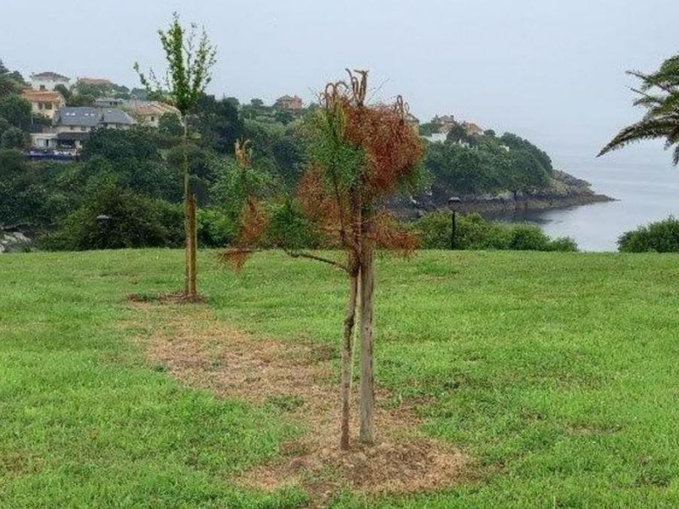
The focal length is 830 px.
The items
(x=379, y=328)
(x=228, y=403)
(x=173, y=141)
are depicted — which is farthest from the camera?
(x=173, y=141)

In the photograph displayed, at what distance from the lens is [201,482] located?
4502 millimetres

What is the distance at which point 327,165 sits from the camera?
4621 millimetres

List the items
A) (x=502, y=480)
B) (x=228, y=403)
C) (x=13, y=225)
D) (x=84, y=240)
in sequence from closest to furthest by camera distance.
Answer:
(x=502, y=480) < (x=228, y=403) < (x=84, y=240) < (x=13, y=225)

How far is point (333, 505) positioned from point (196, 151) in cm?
4216

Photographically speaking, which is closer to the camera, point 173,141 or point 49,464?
point 49,464

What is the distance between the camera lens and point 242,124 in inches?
2352

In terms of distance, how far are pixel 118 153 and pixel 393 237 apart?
161 feet

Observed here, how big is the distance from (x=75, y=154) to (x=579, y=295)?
54377mm

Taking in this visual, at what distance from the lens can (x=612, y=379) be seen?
21.4 ft

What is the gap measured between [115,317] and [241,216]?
4587mm

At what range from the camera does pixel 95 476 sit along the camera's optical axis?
4.60 meters

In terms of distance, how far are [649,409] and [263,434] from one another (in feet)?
8.71

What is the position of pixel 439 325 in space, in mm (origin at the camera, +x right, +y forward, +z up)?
(1047, 8655, -743)

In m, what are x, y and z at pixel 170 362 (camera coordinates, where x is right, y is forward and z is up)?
(-1.47, 7.26, -0.94)

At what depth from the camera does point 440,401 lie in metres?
6.05

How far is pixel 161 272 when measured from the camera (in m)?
13.3

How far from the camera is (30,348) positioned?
7679 mm

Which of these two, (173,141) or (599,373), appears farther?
(173,141)

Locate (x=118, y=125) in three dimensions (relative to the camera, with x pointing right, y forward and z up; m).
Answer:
(-20.67, 78.26, 12.09)

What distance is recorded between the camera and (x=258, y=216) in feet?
16.8

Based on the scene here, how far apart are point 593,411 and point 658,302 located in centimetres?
467

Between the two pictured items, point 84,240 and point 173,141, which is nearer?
point 84,240
